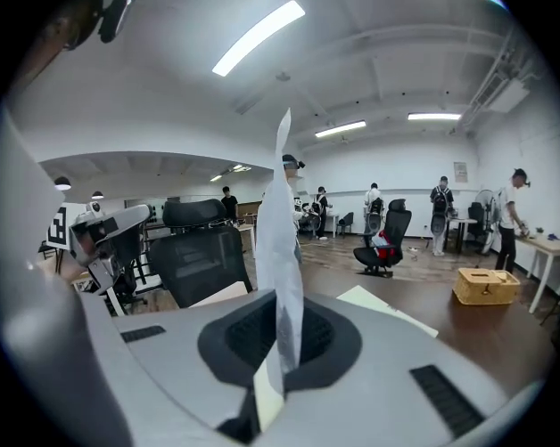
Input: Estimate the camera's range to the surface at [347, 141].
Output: About 3373 mm.
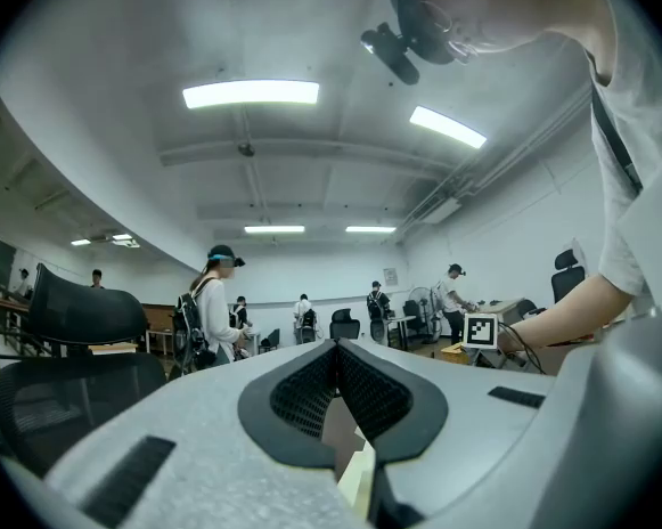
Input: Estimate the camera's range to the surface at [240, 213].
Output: About 3566 mm.
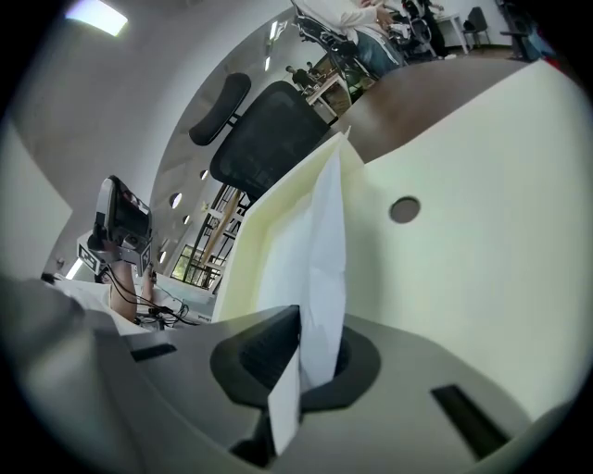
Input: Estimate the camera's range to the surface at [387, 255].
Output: About 106 mm.
